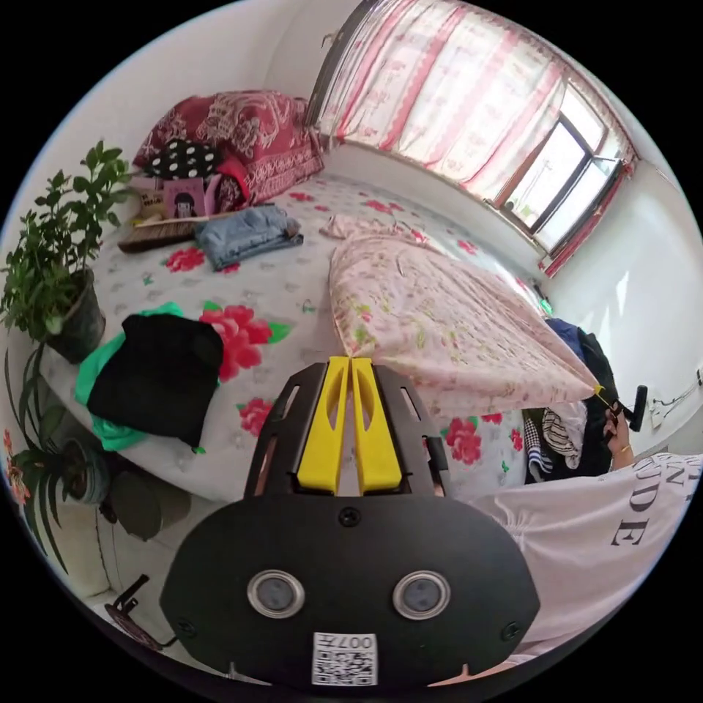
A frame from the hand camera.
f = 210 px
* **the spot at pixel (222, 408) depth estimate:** 34.5 centimetres.
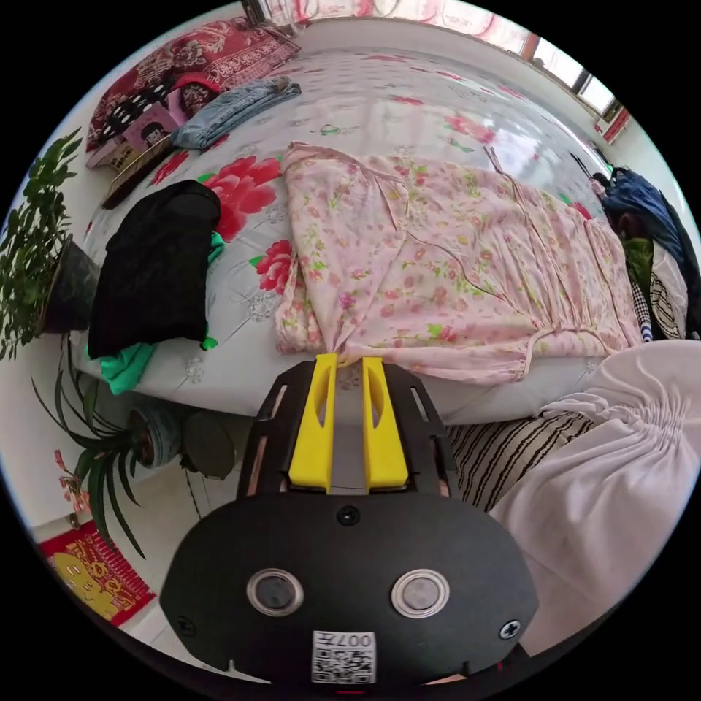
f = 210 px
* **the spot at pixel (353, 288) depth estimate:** 21.1 centimetres.
